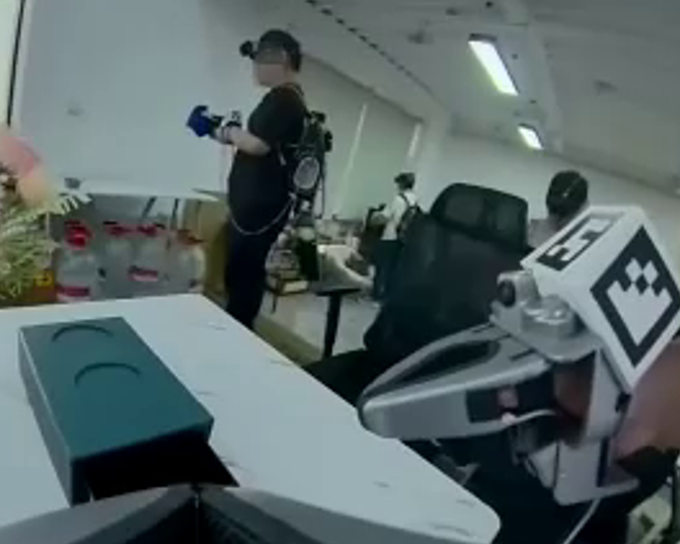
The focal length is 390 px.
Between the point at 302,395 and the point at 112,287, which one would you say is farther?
the point at 112,287

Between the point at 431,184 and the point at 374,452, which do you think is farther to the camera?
the point at 431,184

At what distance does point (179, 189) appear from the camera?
283.1cm

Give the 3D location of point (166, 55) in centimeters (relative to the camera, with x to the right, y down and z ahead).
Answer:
(-119.1, -167.4, 253.1)

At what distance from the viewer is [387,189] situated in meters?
5.76

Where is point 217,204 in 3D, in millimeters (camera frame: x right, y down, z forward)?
(-1019, -591, 3209)

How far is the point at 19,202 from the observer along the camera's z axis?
21.3 centimetres

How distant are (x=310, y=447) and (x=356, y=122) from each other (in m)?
4.76

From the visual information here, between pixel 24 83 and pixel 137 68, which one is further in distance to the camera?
pixel 137 68

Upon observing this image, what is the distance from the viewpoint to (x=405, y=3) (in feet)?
10.17

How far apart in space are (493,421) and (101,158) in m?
2.94

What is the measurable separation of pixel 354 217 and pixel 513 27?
116.47 inches

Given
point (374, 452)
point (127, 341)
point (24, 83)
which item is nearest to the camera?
point (127, 341)

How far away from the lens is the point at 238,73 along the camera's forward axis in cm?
311.1

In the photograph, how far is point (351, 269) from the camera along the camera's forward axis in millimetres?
4957

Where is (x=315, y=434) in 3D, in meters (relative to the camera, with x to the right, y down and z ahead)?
(-0.024, 0.216, 0.504)

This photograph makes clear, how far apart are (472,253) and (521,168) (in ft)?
14.78

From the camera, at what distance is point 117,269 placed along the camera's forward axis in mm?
2113

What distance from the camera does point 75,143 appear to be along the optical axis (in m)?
2.21

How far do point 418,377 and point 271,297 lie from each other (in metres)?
3.65

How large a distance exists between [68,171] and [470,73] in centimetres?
418.8

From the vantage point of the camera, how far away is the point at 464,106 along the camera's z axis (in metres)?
5.57

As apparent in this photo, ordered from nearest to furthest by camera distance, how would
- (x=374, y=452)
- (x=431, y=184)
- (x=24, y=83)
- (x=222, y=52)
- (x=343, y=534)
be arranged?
1. (x=343, y=534)
2. (x=374, y=452)
3. (x=24, y=83)
4. (x=222, y=52)
5. (x=431, y=184)
